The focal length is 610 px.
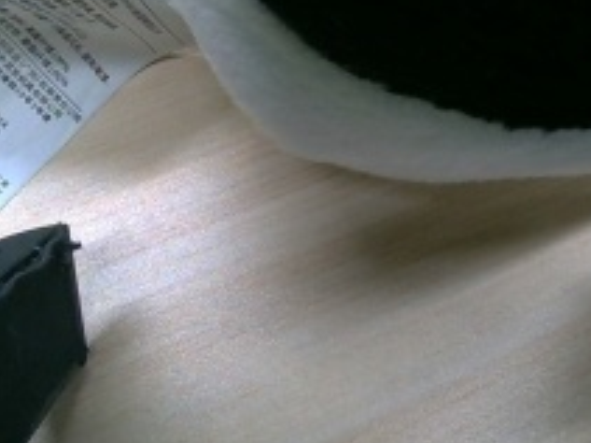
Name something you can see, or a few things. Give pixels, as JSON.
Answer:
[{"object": "panda", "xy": [567, 9]}]

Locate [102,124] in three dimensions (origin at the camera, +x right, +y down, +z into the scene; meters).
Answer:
(-0.037, -0.019, 0.118)

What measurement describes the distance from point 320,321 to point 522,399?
34mm

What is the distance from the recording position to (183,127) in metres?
0.12

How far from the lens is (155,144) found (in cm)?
11.6

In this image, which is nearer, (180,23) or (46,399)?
(46,399)

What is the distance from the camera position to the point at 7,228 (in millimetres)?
109

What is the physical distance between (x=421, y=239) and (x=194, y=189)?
0.04m

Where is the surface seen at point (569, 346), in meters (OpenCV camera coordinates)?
(0.044, 0.020, 0.096)

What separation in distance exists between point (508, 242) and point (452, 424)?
3.3 centimetres

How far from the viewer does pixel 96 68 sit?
0.387 feet

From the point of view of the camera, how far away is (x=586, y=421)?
9.1 cm

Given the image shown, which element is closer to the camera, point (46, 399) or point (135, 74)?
point (46, 399)

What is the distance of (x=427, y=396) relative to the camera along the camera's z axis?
0.09 m

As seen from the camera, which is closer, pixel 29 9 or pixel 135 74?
pixel 29 9

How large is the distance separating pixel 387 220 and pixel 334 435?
0.124 ft

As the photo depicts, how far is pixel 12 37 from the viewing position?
0.346 feet

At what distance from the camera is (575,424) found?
9.1 cm
